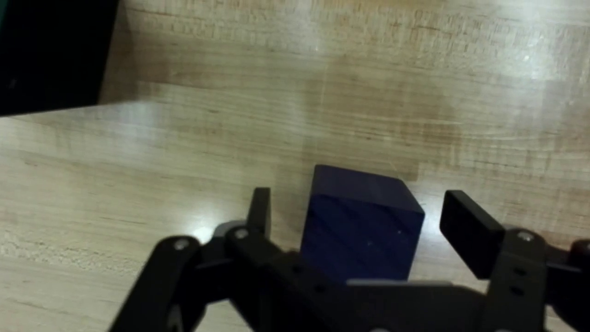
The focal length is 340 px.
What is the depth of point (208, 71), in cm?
18.8
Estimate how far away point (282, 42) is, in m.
0.18
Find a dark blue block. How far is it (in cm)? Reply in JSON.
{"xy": [365, 212], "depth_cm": 14.3}
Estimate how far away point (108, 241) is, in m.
0.22
